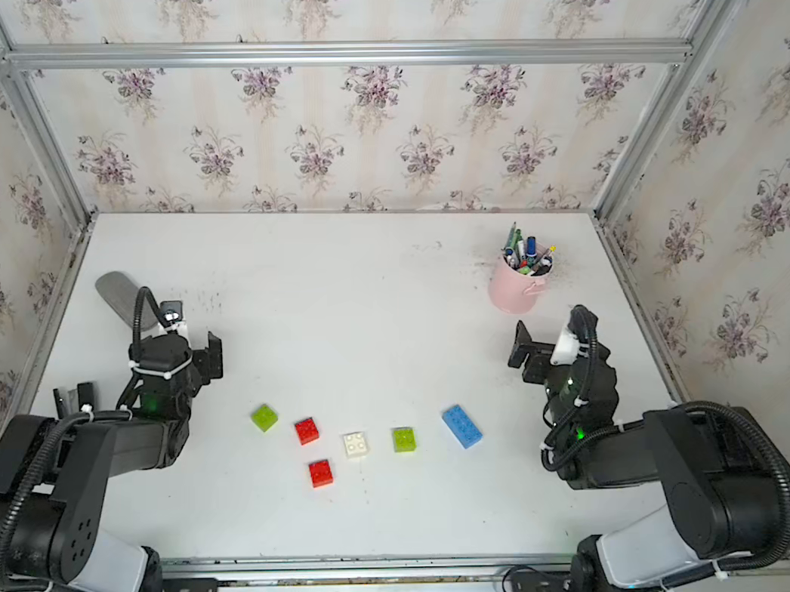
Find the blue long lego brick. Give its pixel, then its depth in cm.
(467, 432), 89.5 cm
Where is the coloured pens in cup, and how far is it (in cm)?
(521, 253), 102.7 cm
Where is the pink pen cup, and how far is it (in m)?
(511, 290), 0.991 m
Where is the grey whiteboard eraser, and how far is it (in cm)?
(115, 287), 104.7 cm
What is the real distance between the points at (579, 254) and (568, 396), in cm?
52.4
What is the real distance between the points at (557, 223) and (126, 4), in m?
0.970
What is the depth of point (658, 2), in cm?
92.8
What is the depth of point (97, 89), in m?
1.023
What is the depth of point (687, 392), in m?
1.004
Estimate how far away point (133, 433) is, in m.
0.598
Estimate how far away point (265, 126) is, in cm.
110.3
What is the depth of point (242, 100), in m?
1.059
